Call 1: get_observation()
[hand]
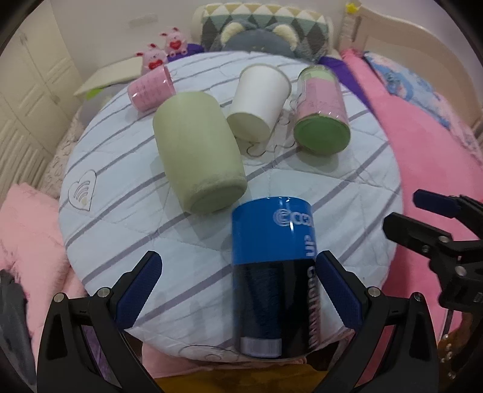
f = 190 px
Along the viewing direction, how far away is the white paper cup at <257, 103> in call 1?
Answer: 17.9 centimetres
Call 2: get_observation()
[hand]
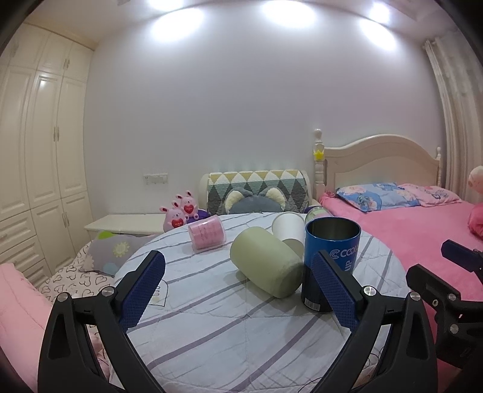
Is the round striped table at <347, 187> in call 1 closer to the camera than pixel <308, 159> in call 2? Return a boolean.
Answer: True
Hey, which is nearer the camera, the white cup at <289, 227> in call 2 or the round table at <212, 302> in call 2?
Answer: The round table
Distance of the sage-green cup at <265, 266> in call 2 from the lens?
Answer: 22.6 centimetres
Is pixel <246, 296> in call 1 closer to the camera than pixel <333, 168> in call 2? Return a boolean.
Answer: True
